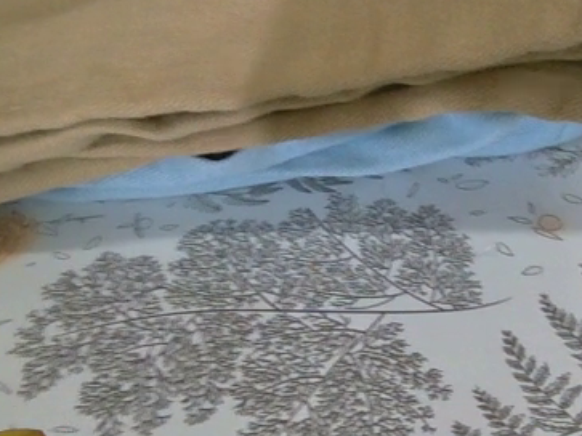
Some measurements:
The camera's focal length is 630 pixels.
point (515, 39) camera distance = 14.6 centimetres
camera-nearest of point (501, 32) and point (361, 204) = point (501, 32)
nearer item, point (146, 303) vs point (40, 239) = point (146, 303)
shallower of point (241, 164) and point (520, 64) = point (520, 64)
